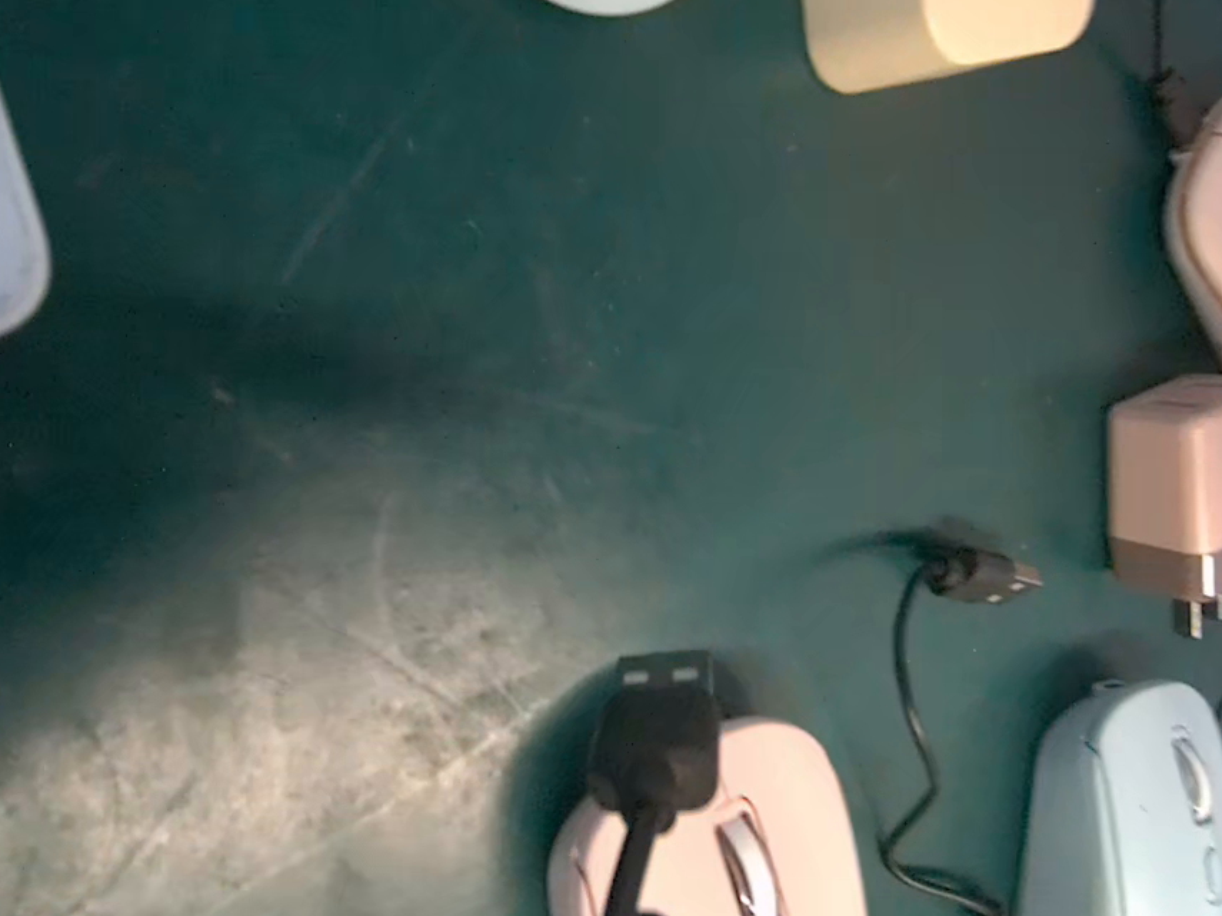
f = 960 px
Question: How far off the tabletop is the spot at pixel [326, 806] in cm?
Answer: 0.0

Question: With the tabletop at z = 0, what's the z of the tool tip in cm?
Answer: 6.5

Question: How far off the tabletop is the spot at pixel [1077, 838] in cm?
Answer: 1.5

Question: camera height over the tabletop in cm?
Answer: 13.9

